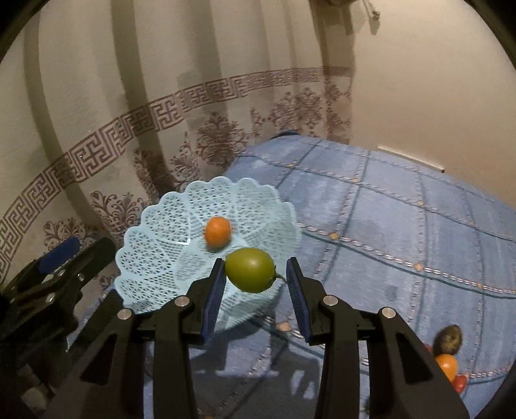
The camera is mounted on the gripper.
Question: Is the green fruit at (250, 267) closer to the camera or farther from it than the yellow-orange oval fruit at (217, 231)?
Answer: Closer

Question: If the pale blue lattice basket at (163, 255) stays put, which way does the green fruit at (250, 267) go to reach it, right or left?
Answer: Left

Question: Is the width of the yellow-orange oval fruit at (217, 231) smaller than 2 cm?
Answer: No

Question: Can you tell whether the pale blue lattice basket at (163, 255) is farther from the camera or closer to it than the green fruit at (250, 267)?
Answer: Farther

